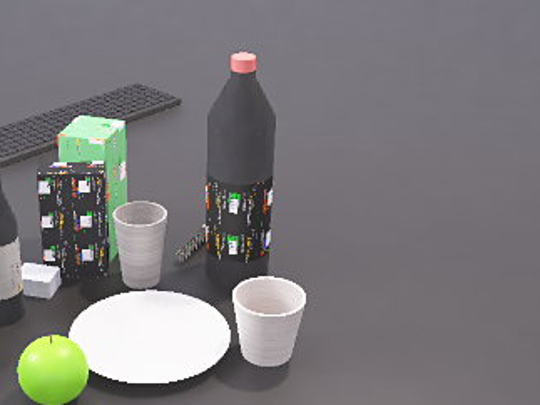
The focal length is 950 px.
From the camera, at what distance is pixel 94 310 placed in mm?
1196

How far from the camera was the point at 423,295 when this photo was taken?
4.257 feet

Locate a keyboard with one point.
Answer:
(47, 124)

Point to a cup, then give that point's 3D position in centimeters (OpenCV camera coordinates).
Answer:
(268, 332), at (-0.2, 15.0, 110.2)

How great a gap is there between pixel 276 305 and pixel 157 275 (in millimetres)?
196

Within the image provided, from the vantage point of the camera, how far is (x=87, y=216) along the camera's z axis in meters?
1.251

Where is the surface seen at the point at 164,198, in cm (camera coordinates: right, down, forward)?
(-17.0, -0.7, 152.0)

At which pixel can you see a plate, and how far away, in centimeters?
(151, 337), 116.9 centimeters

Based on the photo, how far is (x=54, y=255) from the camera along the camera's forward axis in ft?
4.169

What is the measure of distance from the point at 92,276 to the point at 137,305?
11.0cm

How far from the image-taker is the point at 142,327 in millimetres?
1187

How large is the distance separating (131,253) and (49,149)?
1.633 feet

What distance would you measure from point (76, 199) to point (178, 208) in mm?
277

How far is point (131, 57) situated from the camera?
214.5cm

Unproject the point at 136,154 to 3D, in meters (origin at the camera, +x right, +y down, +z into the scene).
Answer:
(-0.237, -0.084, 1.668)

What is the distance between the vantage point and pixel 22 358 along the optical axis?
40.37 inches

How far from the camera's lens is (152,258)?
4.115 feet
